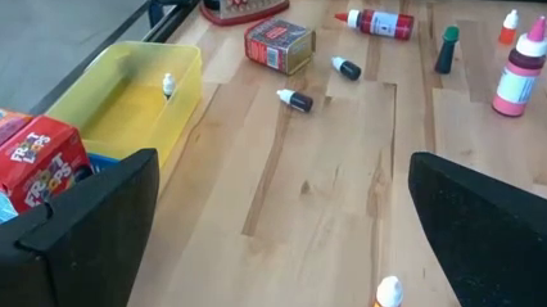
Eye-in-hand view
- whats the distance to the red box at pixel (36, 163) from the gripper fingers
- 0.255 meters.
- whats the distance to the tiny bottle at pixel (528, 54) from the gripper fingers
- 0.380 meters.
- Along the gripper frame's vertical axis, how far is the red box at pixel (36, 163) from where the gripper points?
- 0.094 meters down.
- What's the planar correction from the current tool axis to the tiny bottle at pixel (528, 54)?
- 0.253 meters right; 0.040 meters down.
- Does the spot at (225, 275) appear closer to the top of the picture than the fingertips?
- No.
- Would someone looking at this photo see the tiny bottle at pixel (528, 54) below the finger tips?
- No.
